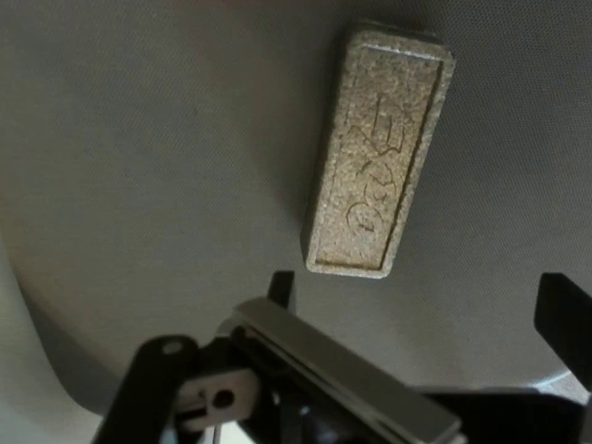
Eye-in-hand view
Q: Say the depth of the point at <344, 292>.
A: 29.1 cm
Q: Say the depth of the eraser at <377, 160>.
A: 21.9 cm
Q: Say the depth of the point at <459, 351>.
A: 31.7 cm
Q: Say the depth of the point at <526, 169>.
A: 24.9 cm
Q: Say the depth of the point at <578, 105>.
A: 23.1 cm
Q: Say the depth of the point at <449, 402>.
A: 8.5 cm
